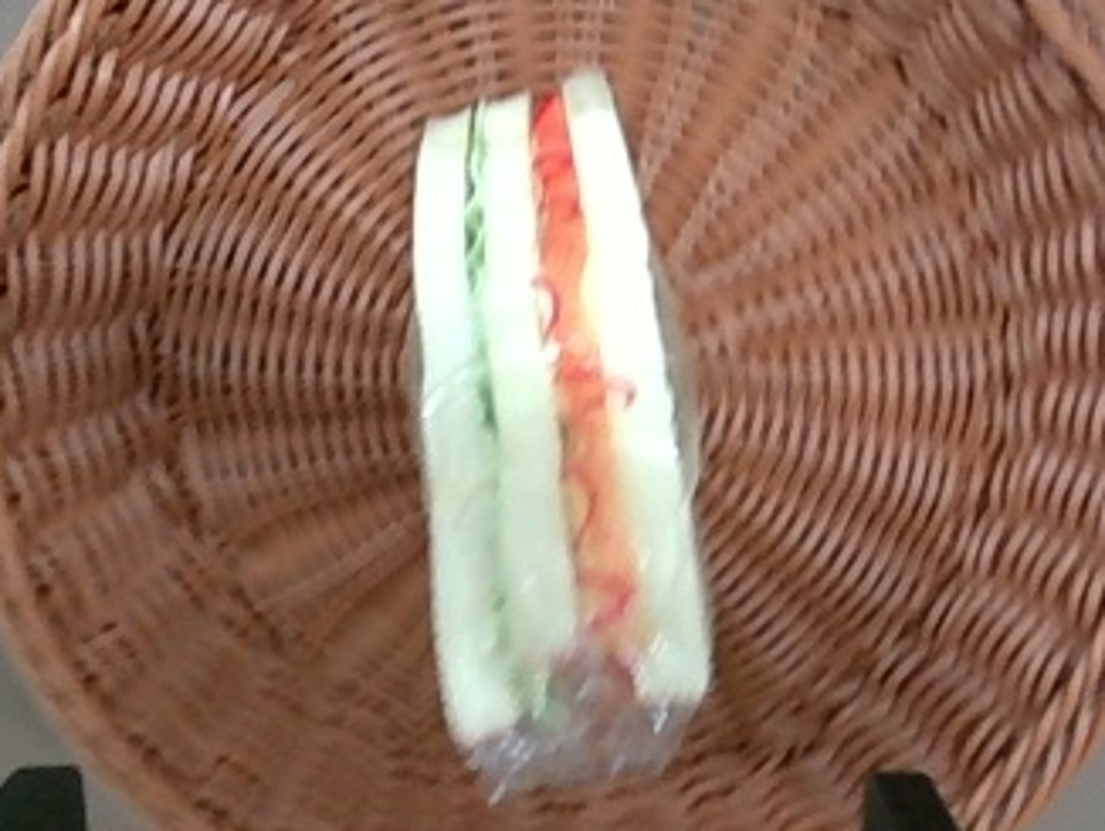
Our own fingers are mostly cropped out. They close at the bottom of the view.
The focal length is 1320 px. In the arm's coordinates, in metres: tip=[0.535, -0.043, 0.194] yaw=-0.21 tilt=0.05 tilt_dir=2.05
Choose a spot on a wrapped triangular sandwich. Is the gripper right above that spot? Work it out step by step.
Wrapped triangular sandwich: pixel (557, 446)
Spot straight below the gripper: (524, 612)
Offset right in the image: about 0.006 m
Offset up in the image: about 0.027 m
Image right, in the arm's axes = (cos(yaw), sin(yaw)) = (cos(-0.21), sin(-0.21)) = (0.978, -0.208)
Image up, in the arm's axes = (-sin(yaw), cos(yaw)) = (0.208, 0.978)
Move = offset right * image right + offset up * image up = 0.006 * (0.978, -0.208) + 0.027 * (0.208, 0.978) = (0.011, 0.025) m
Goal = tip + move = (0.535, -0.043) + (0.011, 0.025) = (0.546, -0.018) m
Length of the move = sqrt(0.011^2 + 0.025^2) = 0.027 m
Lined up (within 0.02 m)? 0.027 >= 0.02, so no
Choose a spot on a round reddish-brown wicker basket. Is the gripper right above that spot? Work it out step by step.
Round reddish-brown wicker basket: pixel (167, 150)
Spot straight below the gripper: (524, 612)
Offset right in the image: about -0.095 m
Offset up in the image: about 0.087 m
Image right, in the arm's axes = (cos(yaw), sin(yaw)) = (cos(-0.21), sin(-0.21)) = (0.978, -0.208)
Image up, in the arm's axes = (-sin(yaw), cos(yaw)) = (0.208, 0.978)
Move = offset right * image right + offset up * image up = -0.095 * (0.978, -0.208) + 0.087 * (0.208, 0.978) = (-0.075, 0.105) m
Goal = tip + move = (0.535, -0.043) + (-0.075, 0.105) = (0.460, 0.062) m
Length of the move = sqrt((-0.075)^2 + 0.105^2) = 0.129 m
Lined up (within 0.02 m)? 0.129 >= 0.02, so no
